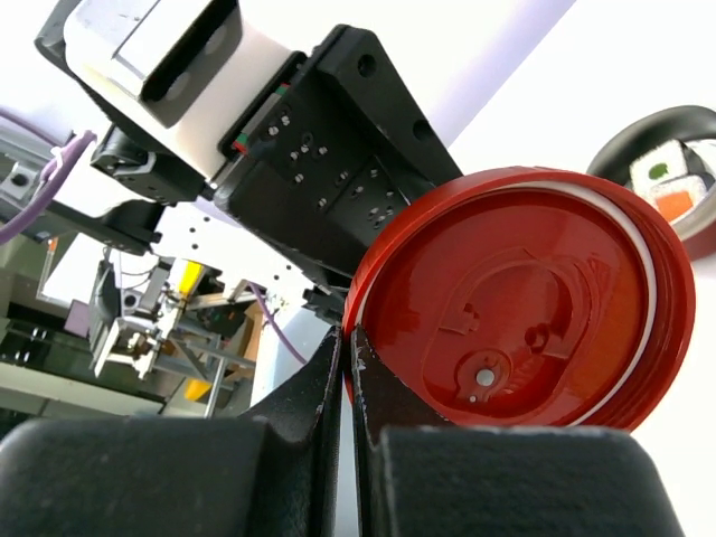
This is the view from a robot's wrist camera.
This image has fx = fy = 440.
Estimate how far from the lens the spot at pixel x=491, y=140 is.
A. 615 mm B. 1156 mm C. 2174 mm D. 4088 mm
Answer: A
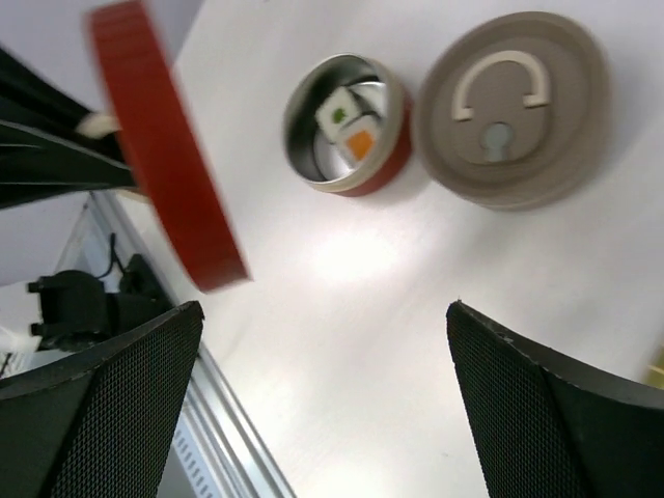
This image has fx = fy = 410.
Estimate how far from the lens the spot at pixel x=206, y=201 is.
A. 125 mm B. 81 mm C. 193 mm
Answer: A
